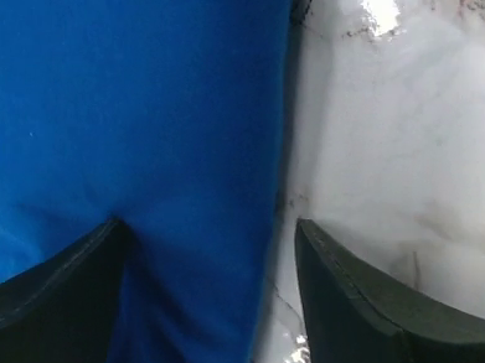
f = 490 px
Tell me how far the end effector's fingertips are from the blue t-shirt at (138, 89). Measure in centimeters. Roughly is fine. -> 5
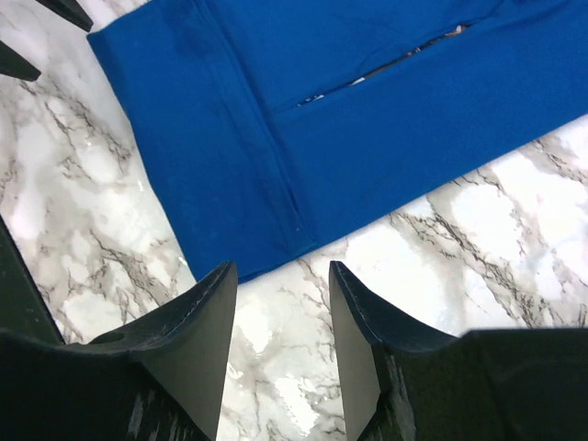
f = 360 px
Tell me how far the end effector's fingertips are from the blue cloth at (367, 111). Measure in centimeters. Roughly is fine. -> 17
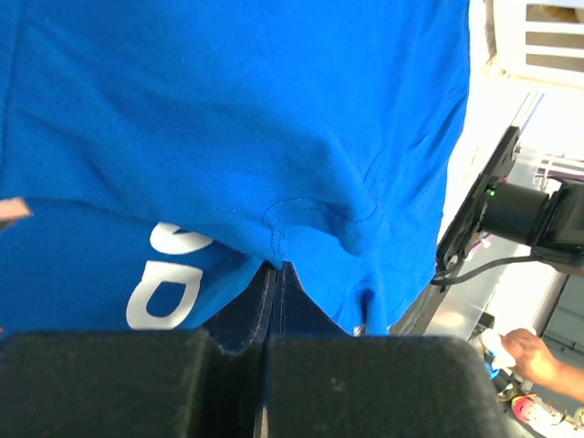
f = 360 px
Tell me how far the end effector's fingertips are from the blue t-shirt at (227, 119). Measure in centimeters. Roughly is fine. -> 6
